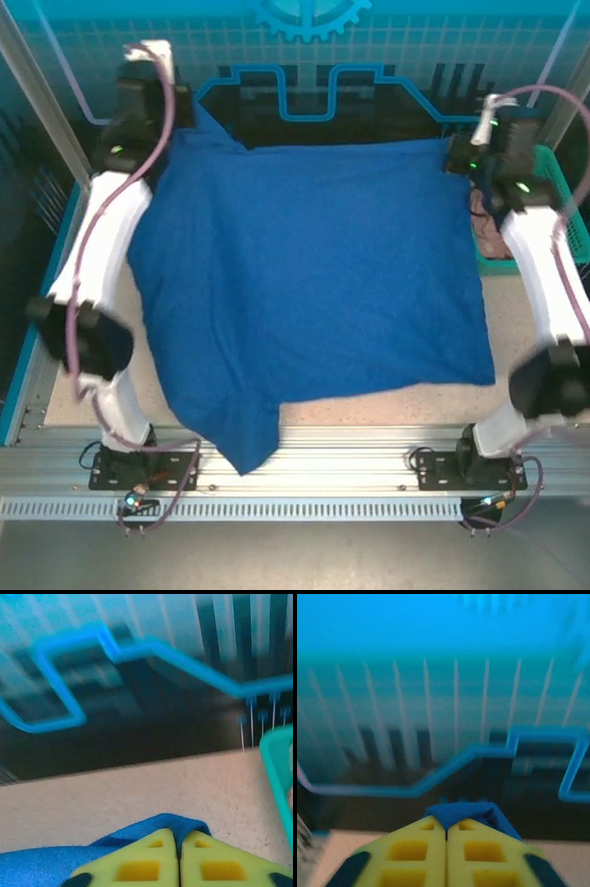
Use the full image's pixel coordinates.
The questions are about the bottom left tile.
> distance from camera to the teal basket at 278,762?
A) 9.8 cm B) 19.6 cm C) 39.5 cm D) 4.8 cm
C)
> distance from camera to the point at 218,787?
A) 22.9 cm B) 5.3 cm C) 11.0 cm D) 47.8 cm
D)
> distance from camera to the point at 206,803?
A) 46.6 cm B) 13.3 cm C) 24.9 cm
A)
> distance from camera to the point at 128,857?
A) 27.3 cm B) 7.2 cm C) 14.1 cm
B)
